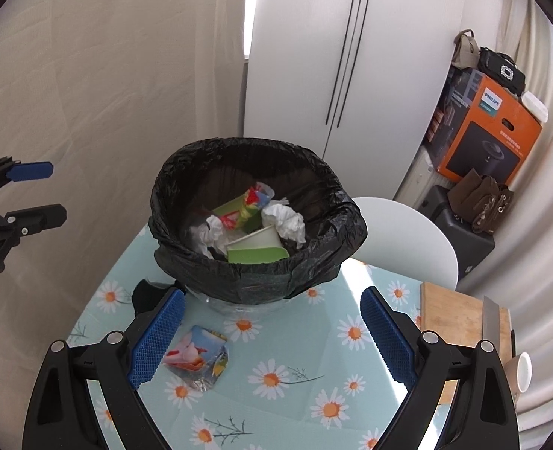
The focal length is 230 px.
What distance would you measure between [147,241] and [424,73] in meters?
1.272

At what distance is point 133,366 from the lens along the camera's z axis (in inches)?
2.21

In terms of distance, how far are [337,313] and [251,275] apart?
0.750 ft

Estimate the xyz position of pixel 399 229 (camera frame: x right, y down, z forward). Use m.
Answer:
(0.276, 0.009, 0.470)

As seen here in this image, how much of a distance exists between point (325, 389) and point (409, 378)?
0.295m

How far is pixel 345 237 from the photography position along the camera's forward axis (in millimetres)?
222

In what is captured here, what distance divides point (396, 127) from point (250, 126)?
2.712 ft

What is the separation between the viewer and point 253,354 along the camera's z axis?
1.001 feet

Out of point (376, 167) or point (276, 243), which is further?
point (376, 167)

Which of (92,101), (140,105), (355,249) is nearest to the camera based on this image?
(355,249)

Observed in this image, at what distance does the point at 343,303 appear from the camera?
0.378 meters

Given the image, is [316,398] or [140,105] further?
[140,105]

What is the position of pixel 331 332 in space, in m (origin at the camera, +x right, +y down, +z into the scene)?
(0.090, 0.174, 0.341)

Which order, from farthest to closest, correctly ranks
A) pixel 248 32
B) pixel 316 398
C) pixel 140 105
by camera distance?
pixel 248 32
pixel 140 105
pixel 316 398

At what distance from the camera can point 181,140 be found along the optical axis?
0.769 metres

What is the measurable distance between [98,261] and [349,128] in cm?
124.5

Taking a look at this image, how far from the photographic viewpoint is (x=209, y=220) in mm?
324

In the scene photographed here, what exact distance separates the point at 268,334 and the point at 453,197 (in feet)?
3.103

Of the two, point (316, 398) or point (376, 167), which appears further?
point (376, 167)

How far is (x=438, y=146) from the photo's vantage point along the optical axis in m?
0.860

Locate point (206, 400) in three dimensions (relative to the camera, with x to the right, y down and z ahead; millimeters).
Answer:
(-96, 248, 247)

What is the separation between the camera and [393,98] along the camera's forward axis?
2.982ft

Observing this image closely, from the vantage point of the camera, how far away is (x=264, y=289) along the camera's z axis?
22.8 cm
